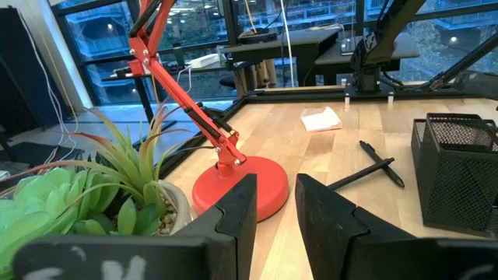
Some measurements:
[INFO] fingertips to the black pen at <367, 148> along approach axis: 331 millimetres
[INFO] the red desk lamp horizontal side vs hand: Left
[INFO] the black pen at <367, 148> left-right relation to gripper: Right
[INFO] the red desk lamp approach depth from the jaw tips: 323 millimetres
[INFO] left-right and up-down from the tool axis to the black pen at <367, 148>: Right by 201 millimetres, then down by 111 millimetres
